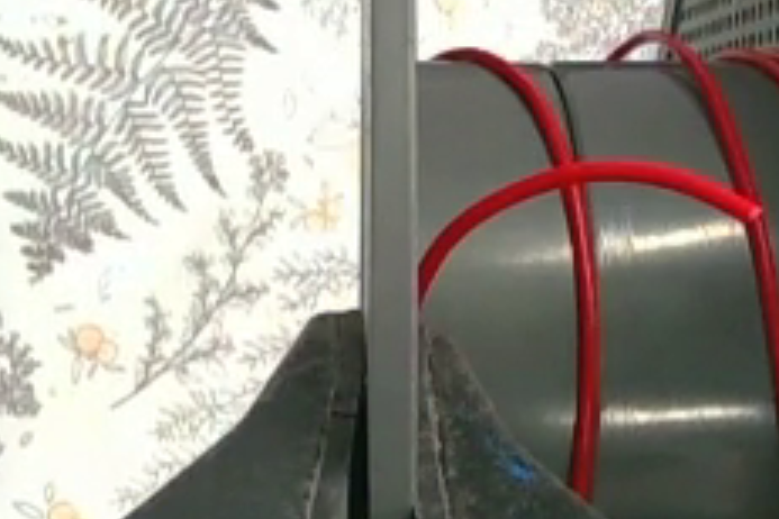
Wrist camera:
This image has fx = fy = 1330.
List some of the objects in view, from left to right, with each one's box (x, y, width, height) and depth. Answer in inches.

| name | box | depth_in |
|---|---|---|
| red cable | [418, 158, 344, 139] | 6.2 |
| red cable | [438, 47, 162, 452] | 6.4 |

